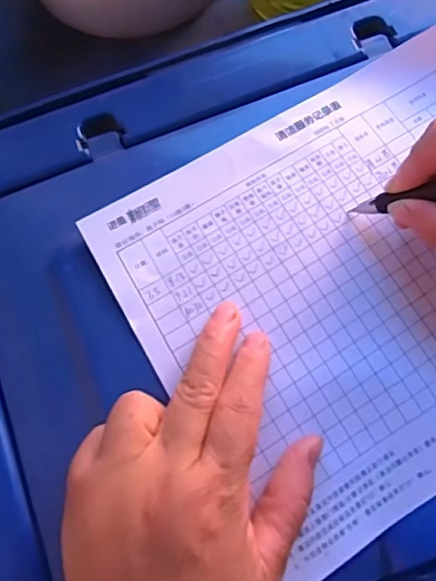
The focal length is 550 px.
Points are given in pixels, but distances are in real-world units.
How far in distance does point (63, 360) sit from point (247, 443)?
0.371ft

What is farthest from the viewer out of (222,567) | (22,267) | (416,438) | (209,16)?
(209,16)

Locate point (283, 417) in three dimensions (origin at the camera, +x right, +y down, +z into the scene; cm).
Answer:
(3.4, 6.0, 29.2)

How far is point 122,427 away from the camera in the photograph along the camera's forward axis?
0.876 feet

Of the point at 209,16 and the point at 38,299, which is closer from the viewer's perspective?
the point at 38,299

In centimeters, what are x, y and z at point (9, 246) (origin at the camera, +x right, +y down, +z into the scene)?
(-11.7, -2.7, 32.1)

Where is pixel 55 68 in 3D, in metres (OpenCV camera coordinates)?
(-0.134, -0.183, 0.436)

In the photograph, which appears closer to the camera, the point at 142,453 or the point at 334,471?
the point at 142,453

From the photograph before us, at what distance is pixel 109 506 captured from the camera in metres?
0.25

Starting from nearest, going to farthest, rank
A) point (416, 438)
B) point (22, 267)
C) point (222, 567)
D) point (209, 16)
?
point (222, 567) < point (416, 438) < point (22, 267) < point (209, 16)

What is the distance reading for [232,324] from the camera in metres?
0.29

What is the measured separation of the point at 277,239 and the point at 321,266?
2.8 cm

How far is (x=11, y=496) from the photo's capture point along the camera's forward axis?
0.31 meters

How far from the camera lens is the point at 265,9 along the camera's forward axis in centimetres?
43.8

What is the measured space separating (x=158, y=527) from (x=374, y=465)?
0.11 meters

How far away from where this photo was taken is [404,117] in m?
0.32

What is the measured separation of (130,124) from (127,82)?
0.107 ft

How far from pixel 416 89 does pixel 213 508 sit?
0.26m

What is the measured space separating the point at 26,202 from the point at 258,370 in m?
0.17

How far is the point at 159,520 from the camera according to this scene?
24.7cm

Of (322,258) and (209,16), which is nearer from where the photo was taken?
(322,258)

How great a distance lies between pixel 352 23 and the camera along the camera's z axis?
1.124ft

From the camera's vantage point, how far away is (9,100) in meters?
0.43
